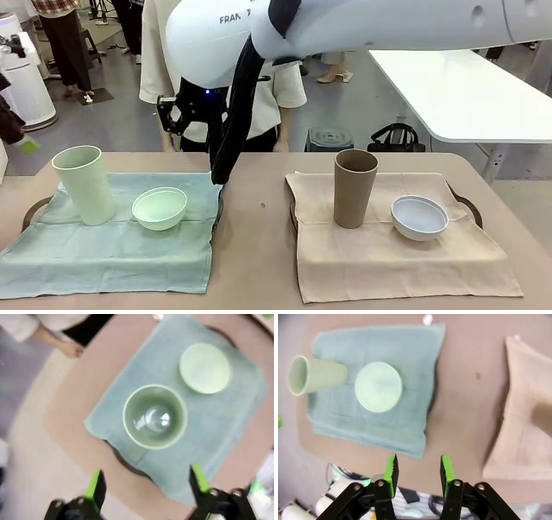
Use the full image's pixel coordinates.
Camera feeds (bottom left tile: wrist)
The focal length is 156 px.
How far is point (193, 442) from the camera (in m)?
0.35
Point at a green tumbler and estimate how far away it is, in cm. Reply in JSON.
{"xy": [155, 417], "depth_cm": 36.3}
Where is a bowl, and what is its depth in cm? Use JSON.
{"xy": [205, 367], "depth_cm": 30.3}
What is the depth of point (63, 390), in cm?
41.2
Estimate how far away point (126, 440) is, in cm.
37.4
